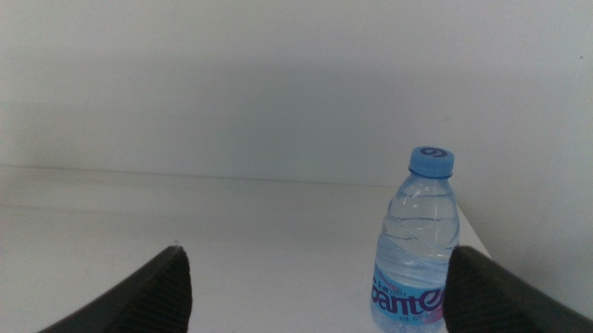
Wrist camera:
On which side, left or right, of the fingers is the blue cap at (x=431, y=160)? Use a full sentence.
Aligning the TCP with the blue cap at (x=431, y=160) requires a shift to the right.
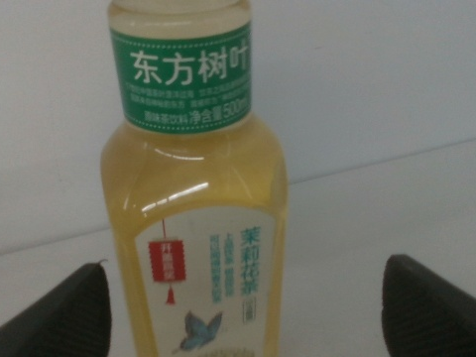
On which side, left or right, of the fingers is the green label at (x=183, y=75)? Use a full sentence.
Aligning the TCP with the green label at (x=183, y=75) requires a shift to the left.
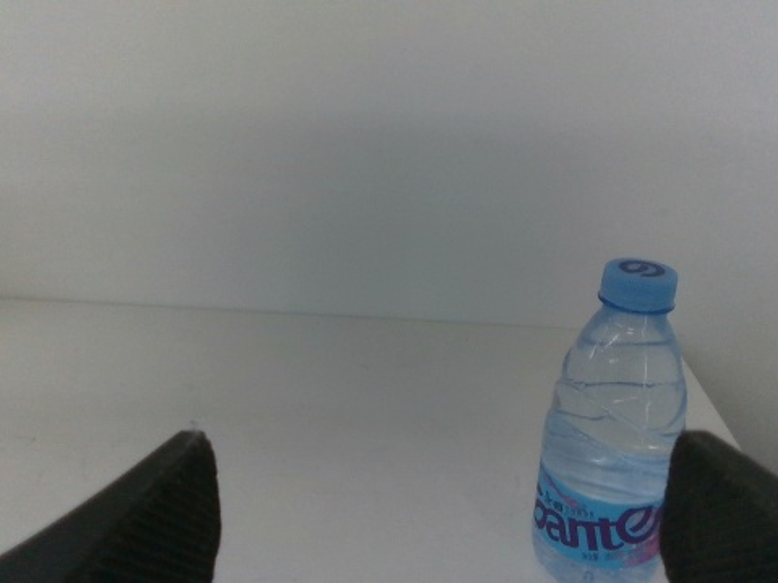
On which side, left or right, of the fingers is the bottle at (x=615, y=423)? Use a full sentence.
Aligning the TCP with the bottle at (x=615, y=423) requires a shift to the right.
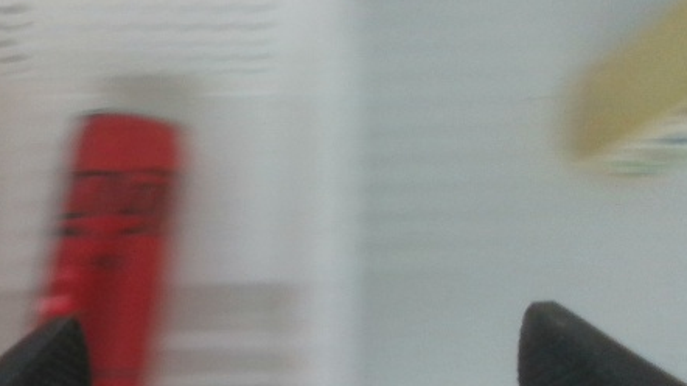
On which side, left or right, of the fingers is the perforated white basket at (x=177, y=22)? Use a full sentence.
Aligning the TCP with the perforated white basket at (x=177, y=22) requires a shift to the left.
